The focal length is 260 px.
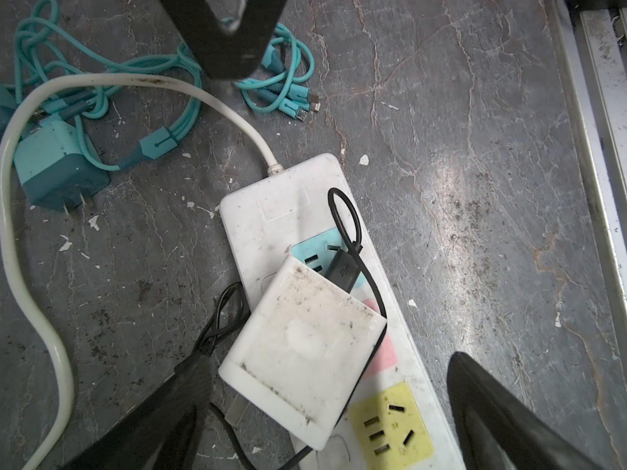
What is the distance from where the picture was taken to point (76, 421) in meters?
0.19

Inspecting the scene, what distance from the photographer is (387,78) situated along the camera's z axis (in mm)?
195

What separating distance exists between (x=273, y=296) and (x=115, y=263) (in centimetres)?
14.6

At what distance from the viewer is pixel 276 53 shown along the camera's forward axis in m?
0.19

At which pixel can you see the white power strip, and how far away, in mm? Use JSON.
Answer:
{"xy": [279, 204], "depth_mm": 159}

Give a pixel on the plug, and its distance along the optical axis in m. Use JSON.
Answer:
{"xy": [304, 346], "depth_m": 0.116}

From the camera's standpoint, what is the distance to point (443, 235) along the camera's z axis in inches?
6.86

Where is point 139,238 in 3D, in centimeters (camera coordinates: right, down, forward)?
(-12.5, 0.2, 19.9)

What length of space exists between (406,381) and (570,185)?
16.8 cm

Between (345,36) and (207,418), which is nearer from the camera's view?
(207,418)

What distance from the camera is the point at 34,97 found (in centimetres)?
17.9

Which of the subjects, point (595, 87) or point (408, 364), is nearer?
point (408, 364)

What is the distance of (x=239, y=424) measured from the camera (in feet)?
0.57

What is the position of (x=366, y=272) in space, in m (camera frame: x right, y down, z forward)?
(0.027, 0.017, 0.130)

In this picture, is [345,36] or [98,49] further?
[98,49]

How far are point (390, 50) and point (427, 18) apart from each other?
1.62 inches

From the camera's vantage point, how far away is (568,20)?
0.607 feet

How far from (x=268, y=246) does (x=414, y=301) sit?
100 millimetres

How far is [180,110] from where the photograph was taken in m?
0.21
